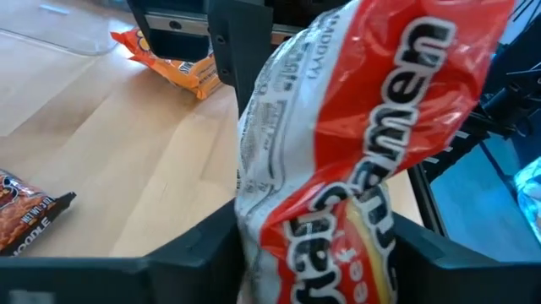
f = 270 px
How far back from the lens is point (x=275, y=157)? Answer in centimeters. 7.4
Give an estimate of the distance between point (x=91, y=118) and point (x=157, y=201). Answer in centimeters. 13.5
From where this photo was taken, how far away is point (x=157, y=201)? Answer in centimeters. 27.0
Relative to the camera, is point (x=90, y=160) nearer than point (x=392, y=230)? No.
